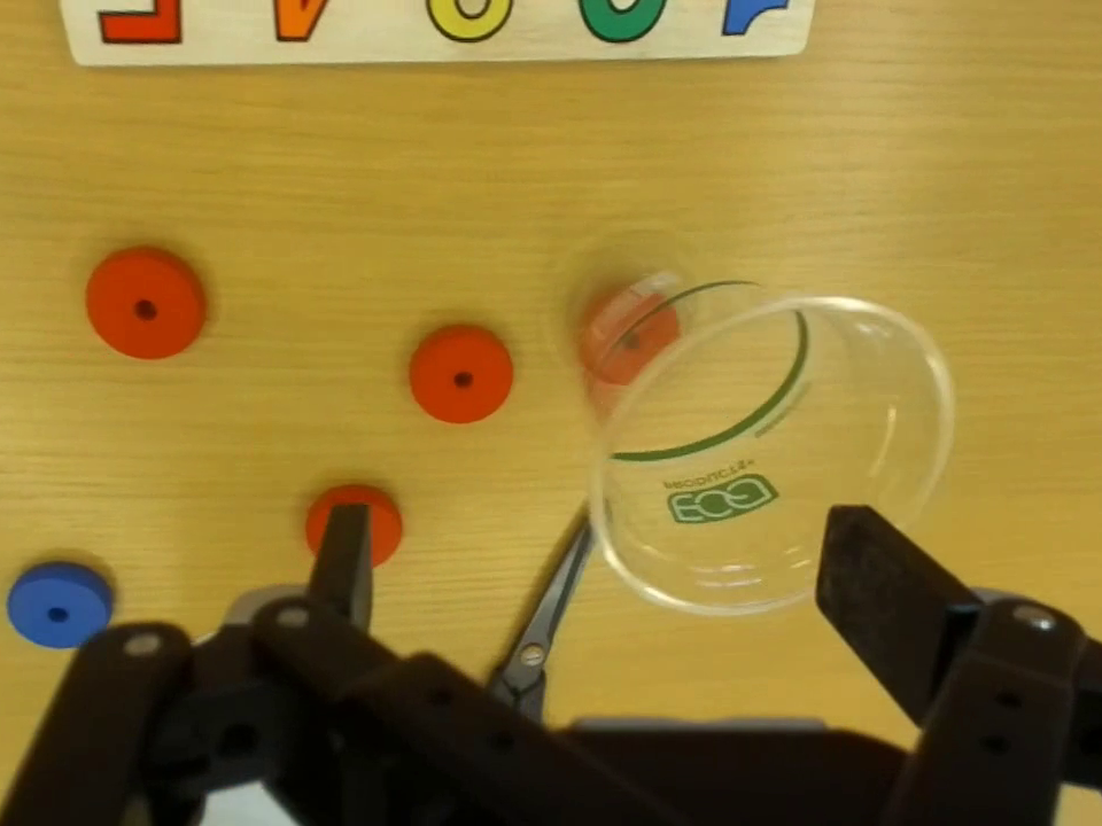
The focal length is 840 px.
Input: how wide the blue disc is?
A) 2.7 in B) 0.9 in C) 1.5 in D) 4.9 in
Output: C
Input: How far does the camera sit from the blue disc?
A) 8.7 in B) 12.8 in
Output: B
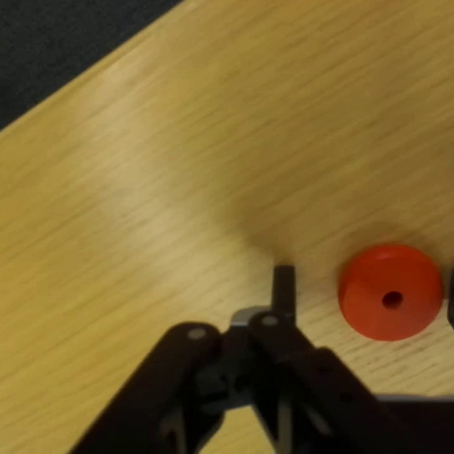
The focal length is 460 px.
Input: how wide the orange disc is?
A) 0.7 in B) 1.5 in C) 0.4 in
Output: B
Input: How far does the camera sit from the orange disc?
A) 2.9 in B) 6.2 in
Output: B
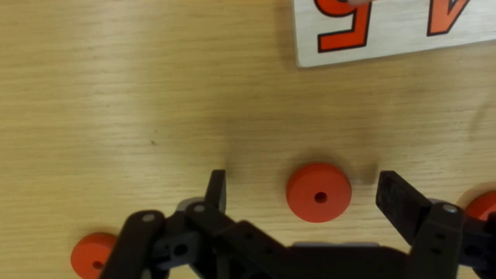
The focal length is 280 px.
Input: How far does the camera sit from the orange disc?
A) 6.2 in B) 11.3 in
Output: A
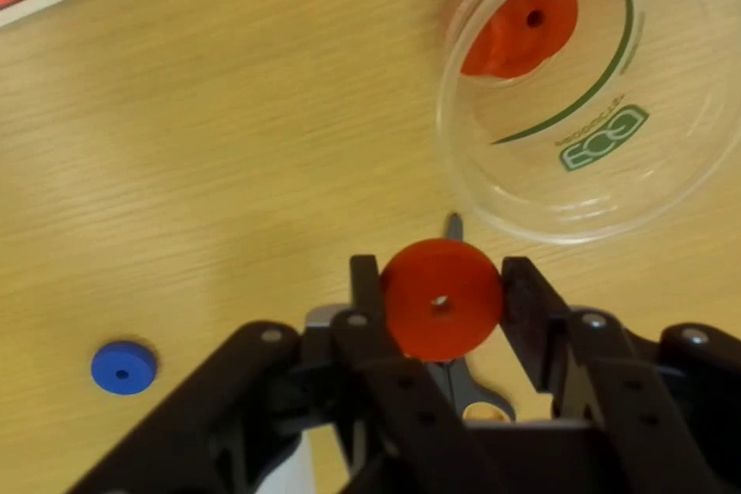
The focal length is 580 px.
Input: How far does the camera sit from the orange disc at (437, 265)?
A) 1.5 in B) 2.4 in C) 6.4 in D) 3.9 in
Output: C
